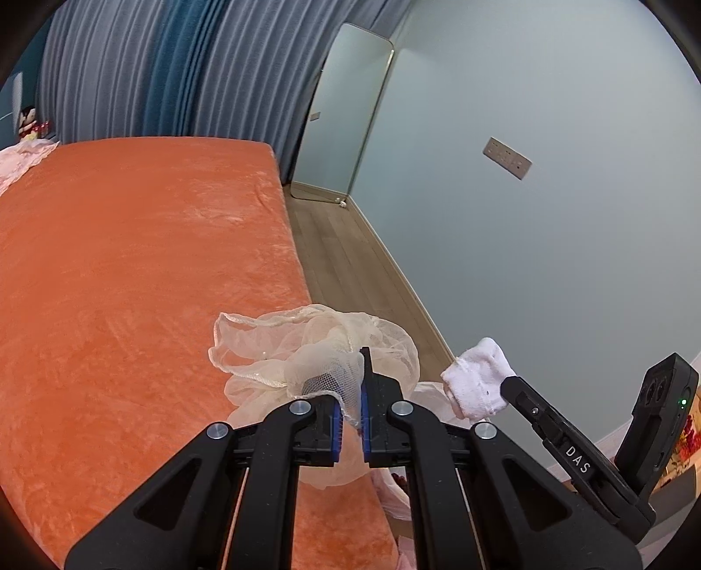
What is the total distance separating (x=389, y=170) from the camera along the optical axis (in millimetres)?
1657

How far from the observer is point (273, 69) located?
1301 millimetres

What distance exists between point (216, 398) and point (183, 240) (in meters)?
0.40

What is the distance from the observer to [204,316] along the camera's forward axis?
1.426ft

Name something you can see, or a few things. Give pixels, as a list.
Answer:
- crumpled cream mesh net [315,350]

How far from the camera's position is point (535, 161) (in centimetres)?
79.0

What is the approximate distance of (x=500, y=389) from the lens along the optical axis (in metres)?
0.18

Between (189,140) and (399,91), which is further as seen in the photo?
(399,91)

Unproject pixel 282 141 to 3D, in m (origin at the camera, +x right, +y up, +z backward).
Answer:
(-0.486, 1.017, -1.678)

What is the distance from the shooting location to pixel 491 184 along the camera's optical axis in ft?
3.26

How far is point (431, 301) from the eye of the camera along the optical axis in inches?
53.09

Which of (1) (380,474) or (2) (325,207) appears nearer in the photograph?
(1) (380,474)

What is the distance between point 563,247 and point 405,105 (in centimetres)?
133.5

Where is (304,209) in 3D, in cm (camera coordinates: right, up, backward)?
(-33.7, 54.1, -187.6)

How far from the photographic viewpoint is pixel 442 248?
1275mm

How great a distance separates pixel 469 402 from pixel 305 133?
2000mm

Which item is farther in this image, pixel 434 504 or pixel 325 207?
pixel 325 207

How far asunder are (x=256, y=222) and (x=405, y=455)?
28.81 inches
